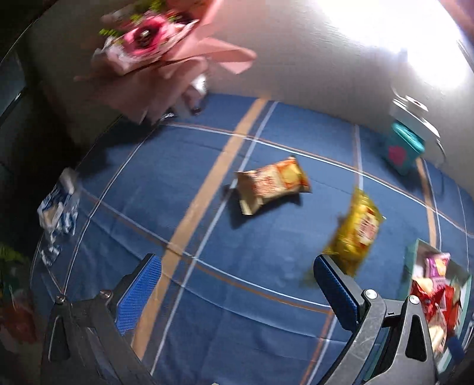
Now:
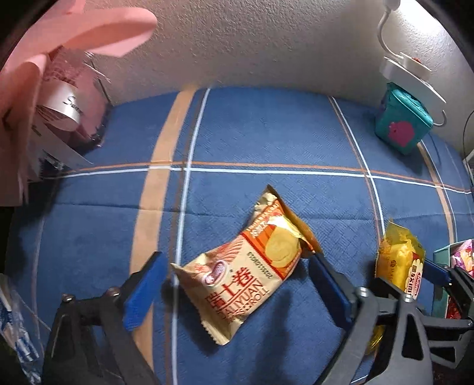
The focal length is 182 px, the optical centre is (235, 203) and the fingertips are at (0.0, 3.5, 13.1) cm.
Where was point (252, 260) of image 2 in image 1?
[275, 174]
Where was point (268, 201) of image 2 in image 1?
[290, 159]
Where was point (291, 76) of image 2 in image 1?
[329, 105]
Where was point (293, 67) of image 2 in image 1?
[331, 99]
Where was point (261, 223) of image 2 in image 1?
[283, 163]
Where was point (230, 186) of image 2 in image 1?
[275, 153]
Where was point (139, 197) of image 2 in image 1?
[223, 146]
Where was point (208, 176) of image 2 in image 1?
[264, 146]
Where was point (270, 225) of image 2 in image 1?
[287, 165]
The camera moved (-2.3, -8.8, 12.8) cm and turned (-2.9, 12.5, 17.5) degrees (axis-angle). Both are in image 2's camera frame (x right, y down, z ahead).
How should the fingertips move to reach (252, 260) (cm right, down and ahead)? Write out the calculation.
In image 1: (275, 174)
Lens distortion: small
With the camera's turn undone = (275, 174) rotated by (2.9, -12.5, -17.5) degrees = (224, 161)
Parallax in y = 161 - 260 = -99 px
Pixels from centre = 161 - 203 = -42 px
Depth = (focal length * move down - pixels from centre * move ahead) / parallax = (182 * (-8.8) - (-42) * 12.8) / (-99) = (-1601.6 - (-537.6)) / (-99) = -1064 / (-99) = 10.7 cm
Right of the camera = (x - centre x) * depth / focal length = (252 - 235) * 10.7 / 182 = 1.0 cm
Down from the camera = (y - centre y) * depth / focal length = (260 - 203) * 10.7 / 182 = 3.4 cm
Offset = (right, down, depth) - fingertips = (1.0, 3.4, 10.7) - (0.0, 3.5, 13.1) = (1.0, -0.1, -2.4) cm
If I closed now, would that point be between the fingertips? yes
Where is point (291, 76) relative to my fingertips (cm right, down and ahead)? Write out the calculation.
In image 1: (329, 105)
Lens distortion: too large to triangulate
Depth: about 21.4 cm
Right of the camera: about 8.2 cm
Down from the camera: about -18.8 cm
Offset = (right, down, depth) - fingertips = (8.2, -18.8, 21.4) - (0.0, 3.5, 13.1) = (8.2, -22.3, 8.3) cm
If I closed now, would that point be between the fingertips? no
